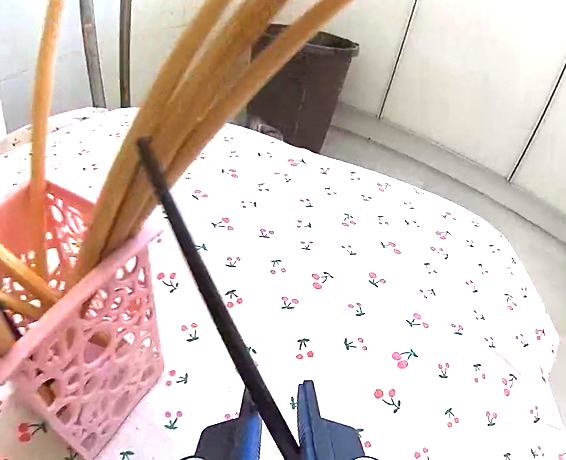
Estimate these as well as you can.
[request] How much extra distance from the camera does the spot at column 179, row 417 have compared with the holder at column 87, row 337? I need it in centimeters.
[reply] 6
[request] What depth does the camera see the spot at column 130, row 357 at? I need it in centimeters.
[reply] 15
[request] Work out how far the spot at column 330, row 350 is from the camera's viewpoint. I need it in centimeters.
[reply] 21
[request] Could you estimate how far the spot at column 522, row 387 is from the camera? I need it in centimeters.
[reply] 21
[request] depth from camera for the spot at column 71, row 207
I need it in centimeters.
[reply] 14
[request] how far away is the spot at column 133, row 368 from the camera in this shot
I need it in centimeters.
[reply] 16
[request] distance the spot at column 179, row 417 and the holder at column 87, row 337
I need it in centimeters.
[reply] 8
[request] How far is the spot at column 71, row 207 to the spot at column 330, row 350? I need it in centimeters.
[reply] 16
